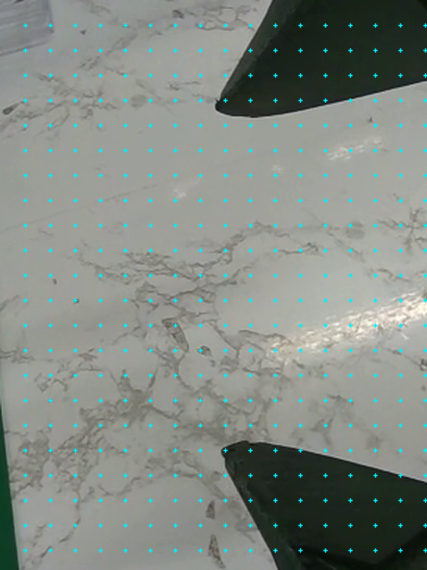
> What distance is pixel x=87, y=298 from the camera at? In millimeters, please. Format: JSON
{"estimate_mm": 375}
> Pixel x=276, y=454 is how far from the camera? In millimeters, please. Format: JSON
{"estimate_mm": 144}
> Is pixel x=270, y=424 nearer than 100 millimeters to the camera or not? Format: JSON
{"estimate": false}
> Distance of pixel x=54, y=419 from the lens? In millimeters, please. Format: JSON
{"estimate_mm": 344}
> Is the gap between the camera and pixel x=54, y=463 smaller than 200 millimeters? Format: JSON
{"estimate": false}
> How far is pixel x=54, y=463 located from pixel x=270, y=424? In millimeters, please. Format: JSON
{"estimate_mm": 130}
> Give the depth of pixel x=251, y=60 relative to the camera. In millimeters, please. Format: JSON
{"estimate_mm": 117}
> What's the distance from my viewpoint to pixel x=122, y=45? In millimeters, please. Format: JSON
{"estimate_mm": 465}
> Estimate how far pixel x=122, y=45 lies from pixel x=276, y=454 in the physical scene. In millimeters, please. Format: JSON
{"estimate_mm": 412}
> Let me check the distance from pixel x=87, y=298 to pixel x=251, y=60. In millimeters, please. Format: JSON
{"estimate_mm": 279}
